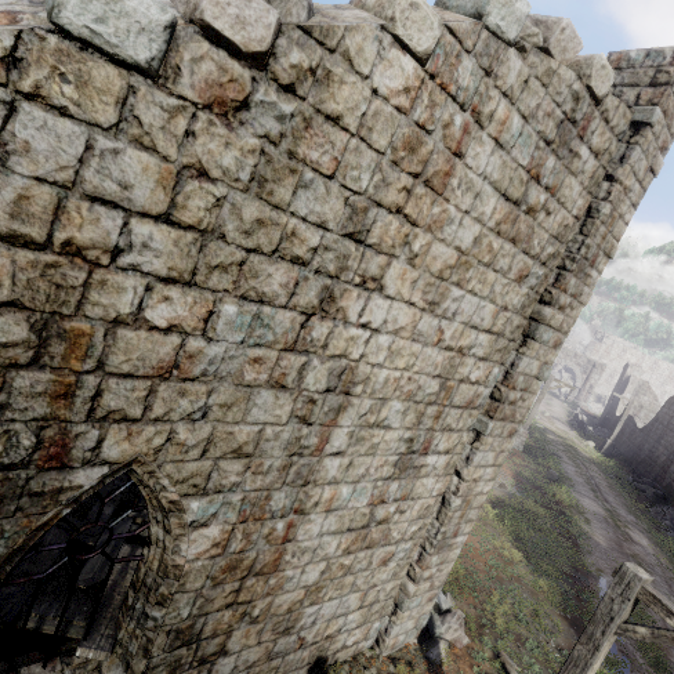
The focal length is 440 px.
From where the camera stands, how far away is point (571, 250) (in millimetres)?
7857

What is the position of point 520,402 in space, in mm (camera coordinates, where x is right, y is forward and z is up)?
(3573, 8805, -1261)

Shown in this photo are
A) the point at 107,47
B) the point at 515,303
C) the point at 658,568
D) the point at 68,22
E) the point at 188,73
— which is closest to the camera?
the point at 68,22

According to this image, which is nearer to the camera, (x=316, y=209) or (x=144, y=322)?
(x=144, y=322)

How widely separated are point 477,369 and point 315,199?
189 inches

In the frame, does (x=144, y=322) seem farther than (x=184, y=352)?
No

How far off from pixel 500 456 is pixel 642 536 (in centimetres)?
1728

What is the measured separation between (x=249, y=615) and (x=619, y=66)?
35.7 feet

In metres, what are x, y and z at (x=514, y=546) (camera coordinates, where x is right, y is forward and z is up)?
(6.06, 15.67, -7.11)

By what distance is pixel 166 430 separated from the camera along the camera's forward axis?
4.47 meters

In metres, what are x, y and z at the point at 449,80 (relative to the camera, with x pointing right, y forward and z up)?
(1.25, 4.77, 2.84)

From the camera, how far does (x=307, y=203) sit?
4.34 m

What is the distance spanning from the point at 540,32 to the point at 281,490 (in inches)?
262

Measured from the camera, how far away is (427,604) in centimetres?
980

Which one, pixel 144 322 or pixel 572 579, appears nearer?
pixel 144 322

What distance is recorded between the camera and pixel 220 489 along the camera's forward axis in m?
5.29

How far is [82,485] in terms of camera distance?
13.6ft

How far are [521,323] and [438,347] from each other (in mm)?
2240

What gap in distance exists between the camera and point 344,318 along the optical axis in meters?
5.37

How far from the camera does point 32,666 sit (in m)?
5.18

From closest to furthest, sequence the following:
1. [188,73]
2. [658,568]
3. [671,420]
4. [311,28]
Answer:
[188,73] → [311,28] → [658,568] → [671,420]

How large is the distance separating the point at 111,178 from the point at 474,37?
13.5 ft

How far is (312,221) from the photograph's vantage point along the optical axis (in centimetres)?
447
